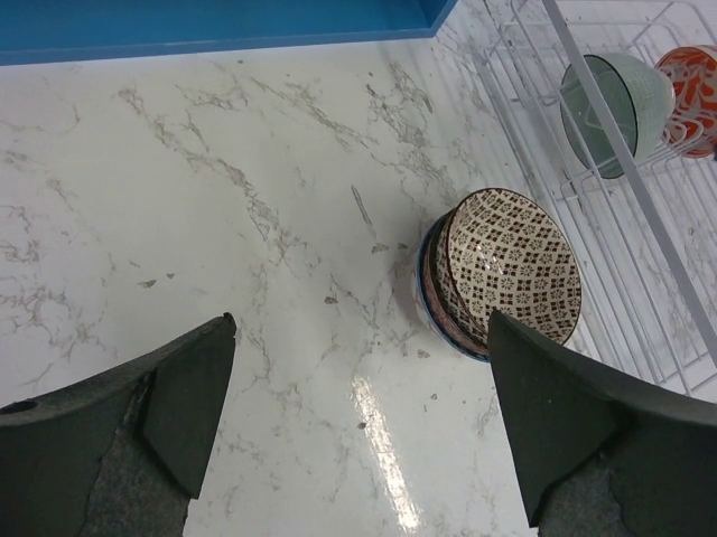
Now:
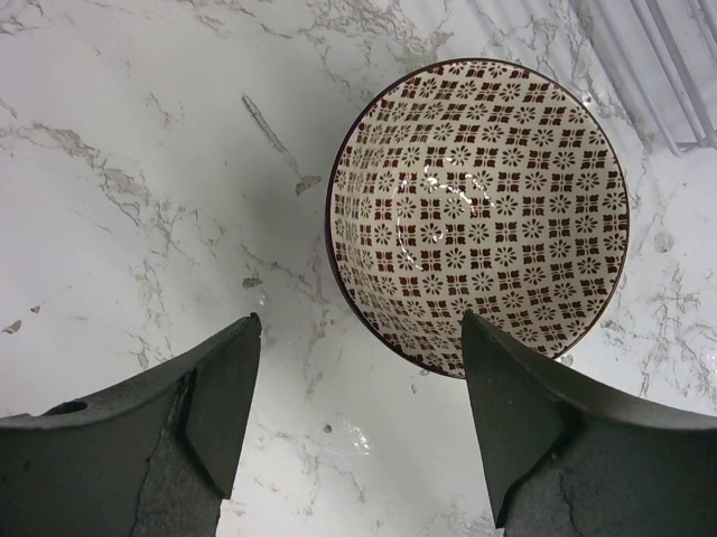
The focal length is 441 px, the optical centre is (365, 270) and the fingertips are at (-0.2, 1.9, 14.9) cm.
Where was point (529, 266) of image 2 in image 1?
[521, 318]
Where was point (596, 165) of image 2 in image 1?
[564, 262]
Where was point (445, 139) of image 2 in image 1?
[481, 235]
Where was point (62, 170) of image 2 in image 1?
[225, 191]
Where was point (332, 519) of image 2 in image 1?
[348, 510]
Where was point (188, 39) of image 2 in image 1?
[327, 146]
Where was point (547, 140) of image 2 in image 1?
[538, 246]
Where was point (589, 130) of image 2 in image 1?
[562, 242]
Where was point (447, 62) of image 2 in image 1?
[503, 189]
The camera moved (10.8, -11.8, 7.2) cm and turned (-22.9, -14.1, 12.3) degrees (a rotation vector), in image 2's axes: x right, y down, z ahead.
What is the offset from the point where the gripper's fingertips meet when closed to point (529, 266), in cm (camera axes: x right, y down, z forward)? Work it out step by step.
Match in image 1: (521, 318)
Lens distortion: small
Corrected for the turn = (521, 318) rotated by (22.9, 14.1, -12.3) degrees = (659, 76)
Parallax in y = 76 - 266 = -190 px
Pixels from centre = 76 - 270 = -194 px
Depth = (focal length * move down - pixels from centre * move ahead) / parallax = (441 * (-11.8) - (-194) * 7.2) / (-190) = (-5203.8 - (-1396.8)) / (-190) = -3807 / (-190) = 20.0 cm
Right of the camera = (x - centre x) * depth / focal length = (529 - 365) * 20.0 / 441 = 7.4 cm
Down from the camera = (y - centre y) * depth / focal length = (266 - 270) * 20.0 / 441 = -0.2 cm
From the fingertips = (right, down, depth) - fingertips = (7.4, -0.2, 20.0) - (-0.2, 1.9, 14.9) = (7.6, -2.1, 5.1) cm
Is that point where the fingertips would close? no
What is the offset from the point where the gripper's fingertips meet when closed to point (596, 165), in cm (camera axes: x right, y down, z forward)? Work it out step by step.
Match in image 1: (564, 262)
Lens distortion: small
Corrected for the turn = (564, 262) rotated by (22.9, 14.1, -12.3) degrees = (722, -17)
Parallax in y = -17 - 165 = -182 px
Pixels from centre = -17 - 270 = -287 px
Depth = (focal length * move down - pixels from centre * move ahead) / parallax = (441 * (-11.8) - (-287) * 7.2) / (-182) = (-5203.8 - (-2066.4)) / (-182) = -3137.4 / (-182) = 17.2 cm
Right of the camera = (x - centre x) * depth / focal length = (596 - 365) * 17.2 / 441 = 9.0 cm
Down from the camera = (y - centre y) * depth / focal length = (165 - 270) * 17.2 / 441 = -4.1 cm
From the fingertips = (right, down, depth) - fingertips = (9.0, -4.1, 17.2) - (-0.2, 1.9, 14.9) = (9.2, -6.0, 2.3) cm
Is that point where the fingertips would close? no
